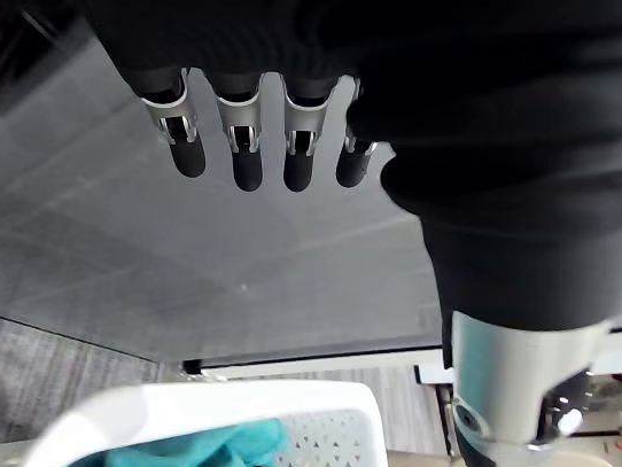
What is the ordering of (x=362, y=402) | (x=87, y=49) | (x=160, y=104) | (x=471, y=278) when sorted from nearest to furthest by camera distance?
(x=471, y=278), (x=160, y=104), (x=87, y=49), (x=362, y=402)

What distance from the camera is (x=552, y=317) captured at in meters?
0.057

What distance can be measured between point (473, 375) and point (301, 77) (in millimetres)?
73

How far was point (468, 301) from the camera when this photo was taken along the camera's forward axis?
6.5cm

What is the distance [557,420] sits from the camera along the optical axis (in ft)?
0.228

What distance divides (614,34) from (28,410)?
855mm

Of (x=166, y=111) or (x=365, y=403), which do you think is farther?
(x=365, y=403)

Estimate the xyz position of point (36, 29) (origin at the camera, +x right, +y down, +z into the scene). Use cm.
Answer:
(-12.9, -9.6, 16.3)

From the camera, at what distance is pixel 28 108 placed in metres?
0.198

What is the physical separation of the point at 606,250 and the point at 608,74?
0.024 meters

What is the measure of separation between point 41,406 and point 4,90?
0.680 meters

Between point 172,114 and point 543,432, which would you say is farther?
point 172,114

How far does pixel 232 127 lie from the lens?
145 mm

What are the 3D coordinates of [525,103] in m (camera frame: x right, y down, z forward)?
(0.026, -0.016, 0.042)

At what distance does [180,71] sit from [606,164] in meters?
0.110

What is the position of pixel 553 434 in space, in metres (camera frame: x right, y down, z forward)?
(0.051, 0.042, 0.072)

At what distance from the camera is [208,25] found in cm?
6.4

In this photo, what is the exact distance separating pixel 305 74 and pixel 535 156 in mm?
44

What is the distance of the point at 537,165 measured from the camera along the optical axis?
0.046 meters

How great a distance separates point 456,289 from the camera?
66 mm

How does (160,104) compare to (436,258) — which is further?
(160,104)

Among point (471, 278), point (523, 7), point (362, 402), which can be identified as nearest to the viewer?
point (523, 7)

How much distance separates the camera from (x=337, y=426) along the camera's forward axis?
307mm
